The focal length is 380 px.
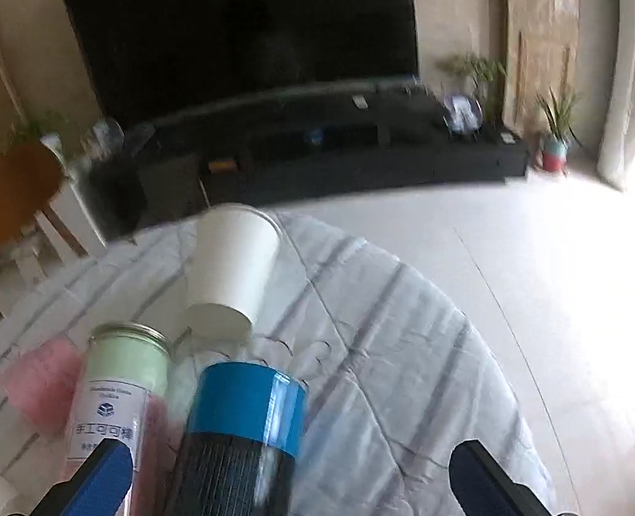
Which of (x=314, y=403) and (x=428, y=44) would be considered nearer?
(x=314, y=403)

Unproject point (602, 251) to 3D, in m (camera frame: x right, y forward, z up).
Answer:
(1.316, 1.402, 0.107)

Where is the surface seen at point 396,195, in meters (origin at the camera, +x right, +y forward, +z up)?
(0.369, 1.750, 0.300)

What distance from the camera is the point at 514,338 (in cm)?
110.5

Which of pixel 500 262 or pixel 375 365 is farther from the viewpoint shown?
pixel 500 262

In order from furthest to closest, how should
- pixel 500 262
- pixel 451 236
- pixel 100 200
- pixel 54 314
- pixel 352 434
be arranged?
pixel 100 200
pixel 451 236
pixel 500 262
pixel 54 314
pixel 352 434

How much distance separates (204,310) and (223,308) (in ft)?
0.05

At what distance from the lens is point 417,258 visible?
1.42 m

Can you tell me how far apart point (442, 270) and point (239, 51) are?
1240mm

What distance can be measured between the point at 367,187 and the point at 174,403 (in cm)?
157.1

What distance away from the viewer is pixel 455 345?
0.27 m

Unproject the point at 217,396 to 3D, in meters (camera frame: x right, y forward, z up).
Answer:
(-0.053, 0.186, -0.072)

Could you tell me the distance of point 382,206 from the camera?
1.69 meters

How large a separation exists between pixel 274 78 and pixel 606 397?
5.860 ft

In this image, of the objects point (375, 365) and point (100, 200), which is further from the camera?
point (100, 200)

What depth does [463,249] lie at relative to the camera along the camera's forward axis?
1.44 meters

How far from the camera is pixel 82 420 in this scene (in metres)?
0.18

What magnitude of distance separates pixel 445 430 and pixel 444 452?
0.02 m

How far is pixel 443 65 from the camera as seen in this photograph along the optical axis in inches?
69.22

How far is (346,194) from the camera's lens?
1.73 m

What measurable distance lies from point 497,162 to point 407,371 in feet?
5.78

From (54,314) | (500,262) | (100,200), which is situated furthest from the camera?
(100,200)

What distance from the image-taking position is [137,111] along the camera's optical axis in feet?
5.07
